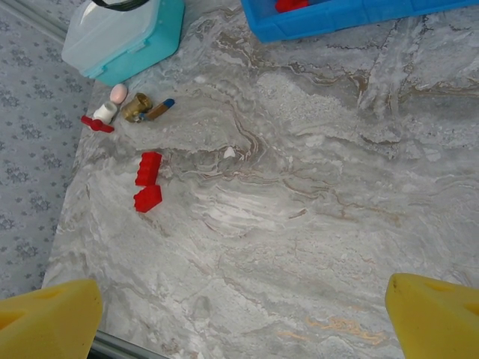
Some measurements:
In image terms, the vertical direction the pale blue lidded box seen at (123, 37) must move to reach the short red brick seen at (148, 198) is down.
Along the image's vertical axis, the pale blue lidded box seen at (123, 37) is displaced from the brass fitting in this direction: up.
For the long red brick seen at (149, 167) versus the pale blue lidded box seen at (123, 37) in the camera frame, the vertical direction is down.
